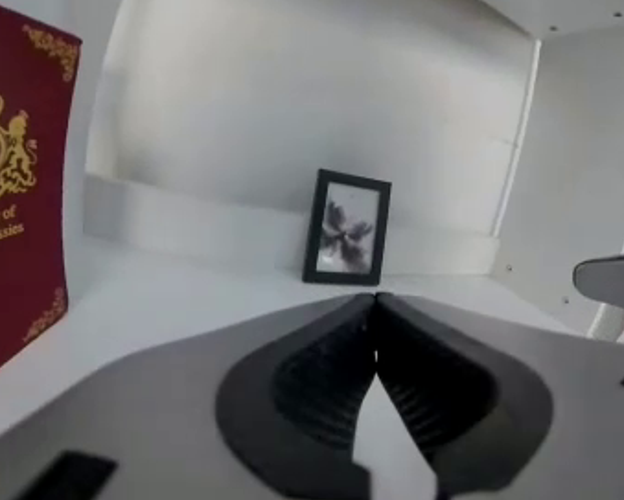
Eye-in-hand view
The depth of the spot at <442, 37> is 336 millimeters.
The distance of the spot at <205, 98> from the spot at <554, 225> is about 593 millimeters.
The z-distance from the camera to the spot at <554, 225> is 362 millimeters.
